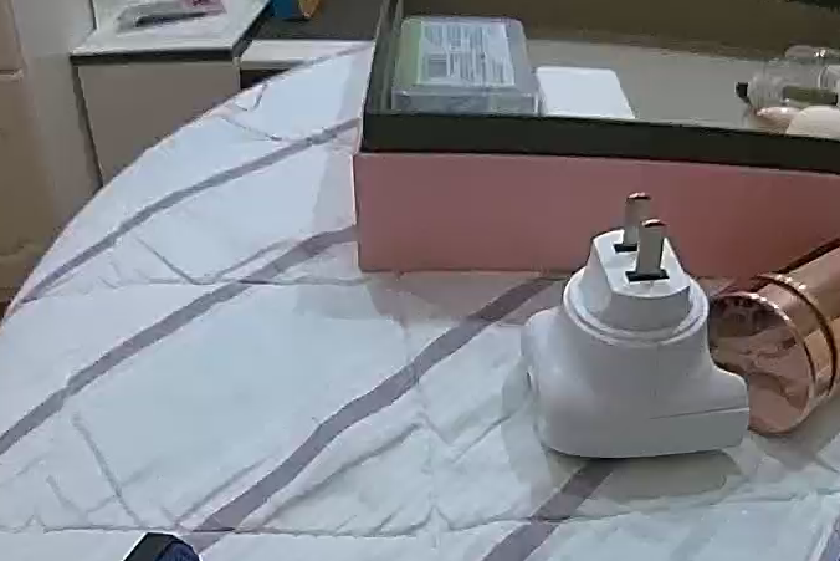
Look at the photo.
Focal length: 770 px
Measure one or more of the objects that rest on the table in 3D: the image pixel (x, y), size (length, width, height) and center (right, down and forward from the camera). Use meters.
white plug adapter: [624, 366], [0.057, 0.037, 0.051], [0.057, 0.020, 0.193] m

